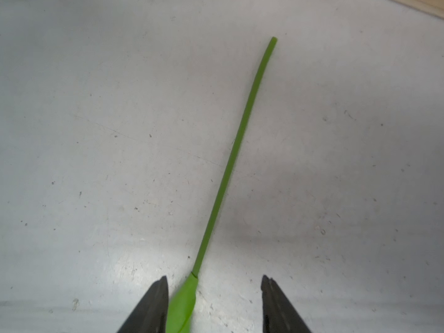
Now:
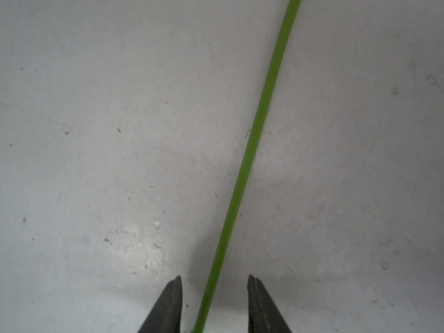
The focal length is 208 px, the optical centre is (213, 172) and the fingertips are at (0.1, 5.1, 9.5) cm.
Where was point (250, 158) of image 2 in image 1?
[234, 158]
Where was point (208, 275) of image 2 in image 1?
[203, 235]
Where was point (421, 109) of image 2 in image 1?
[341, 130]
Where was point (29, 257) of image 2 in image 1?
[81, 219]
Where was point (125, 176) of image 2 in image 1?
[152, 166]
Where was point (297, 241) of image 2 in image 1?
[264, 213]
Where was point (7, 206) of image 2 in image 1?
[69, 183]
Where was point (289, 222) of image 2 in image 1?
[259, 200]
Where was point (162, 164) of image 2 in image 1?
[177, 158]
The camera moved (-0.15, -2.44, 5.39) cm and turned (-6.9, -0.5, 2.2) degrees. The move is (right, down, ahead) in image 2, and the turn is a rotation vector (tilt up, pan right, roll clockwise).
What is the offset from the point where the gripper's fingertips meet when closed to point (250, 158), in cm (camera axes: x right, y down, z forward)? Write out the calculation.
Match in image 1: (234, 158)
Lens distortion: small
Corrected for the turn = (234, 158) rotated by (6.9, 0.5, -2.2) degrees = (235, 132)
Parallax in y = 132 − 158 = -26 px
Pixels from centre = 132 − 172 = -40 px
Depth = (focal length × move down − pixels from centre × move ahead) ÷ parallax = (208 × (-2.44) − (-40) × 5.39) ÷ (-26) = (-507.52 − (-215.6)) ÷ (-26) = -291.92 ÷ (-26) = 11.2 cm
Right of the camera = (x − centre x) × depth ÷ focal length = (250 − 213) × 11.2 ÷ 208 = 2.0 cm
Down from the camera = (y − centre y) × depth ÷ focal length = (158 − 172) × 11.2 ÷ 208 = -0.8 cm
From the fingertips = (right, down, depth) − fingertips = (2.0, -0.8, 11.2) − (0.1, 5.1, 9.5) = (1.9, -5.9, 1.7) cm
Is that point where the fingertips would close? no
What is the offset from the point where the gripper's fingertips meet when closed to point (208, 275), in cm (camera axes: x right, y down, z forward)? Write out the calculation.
Match in image 1: (203, 235)
Lens distortion: small
Corrected for the turn = (203, 235) rotated by (6.9, 0.5, -2.2) degrees = (207, 209)
Parallax in y = 209 − 275 = -66 px
Pixels from centre = 209 − 172 = 37 px
Depth = (focal length × move down − pixels from centre × move ahead) ÷ parallax = (208 × (-2.44) − 37 × 5.39) ÷ (-66) = (-507.52 − 199.43) ÷ (-66) = -706.95 ÷ (-66) = 10.7 cm
Right of the camera ≈ -0.3 cm
Down from the camera ≈ 4.9 cm
From the fingertips = (right, down, depth) − fingertips = (-0.3, 4.9, 10.7) − (0.1, 5.1, 9.5) = (-0.4, -0.2, 1.2) cm
Is that point where the fingertips would close? maybe
